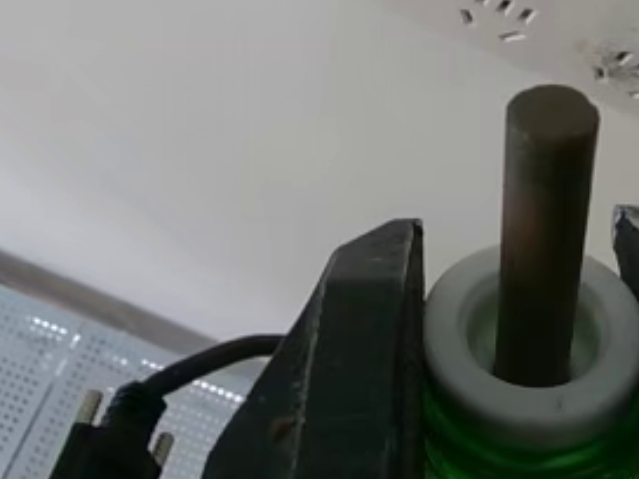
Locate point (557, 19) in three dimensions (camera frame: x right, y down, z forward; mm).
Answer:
(55, -50, 203)

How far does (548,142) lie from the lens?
6.9 cm

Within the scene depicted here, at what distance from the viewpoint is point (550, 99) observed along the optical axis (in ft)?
0.235

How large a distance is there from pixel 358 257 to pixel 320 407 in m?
0.022

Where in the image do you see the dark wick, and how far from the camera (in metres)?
[546, 203], 0.073 metres

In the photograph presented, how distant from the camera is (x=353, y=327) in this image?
7.8 cm

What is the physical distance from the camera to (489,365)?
86 mm

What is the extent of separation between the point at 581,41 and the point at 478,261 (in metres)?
0.139

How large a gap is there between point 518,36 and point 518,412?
0.504 feet

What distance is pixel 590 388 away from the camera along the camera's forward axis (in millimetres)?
79

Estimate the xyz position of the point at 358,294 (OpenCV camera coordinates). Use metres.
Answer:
(0.004, 0.005, 0.082)

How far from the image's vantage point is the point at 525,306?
0.262ft

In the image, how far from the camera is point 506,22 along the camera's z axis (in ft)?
0.694

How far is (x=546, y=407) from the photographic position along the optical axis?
0.258 ft
